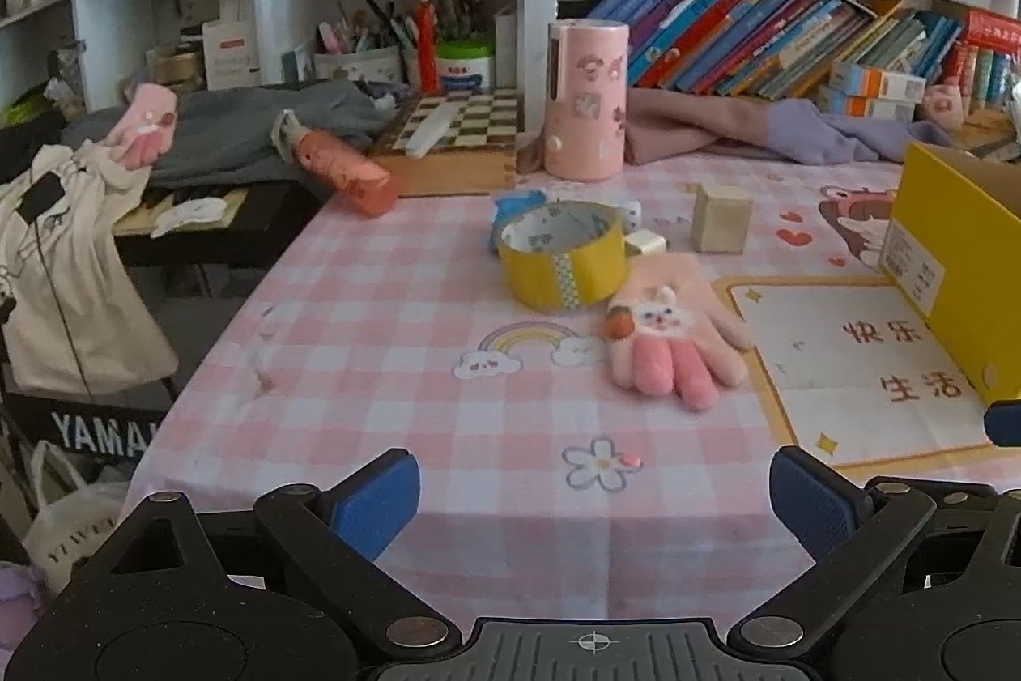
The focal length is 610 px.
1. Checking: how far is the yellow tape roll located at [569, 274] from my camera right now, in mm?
It's 391 mm away.
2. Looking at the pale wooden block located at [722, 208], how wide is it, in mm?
It's about 47 mm across.
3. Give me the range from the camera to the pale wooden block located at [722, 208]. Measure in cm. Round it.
Close to 47 cm.
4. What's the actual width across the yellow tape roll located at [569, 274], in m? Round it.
Close to 0.08 m.
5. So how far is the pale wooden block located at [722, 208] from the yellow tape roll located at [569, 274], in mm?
156 mm or so.
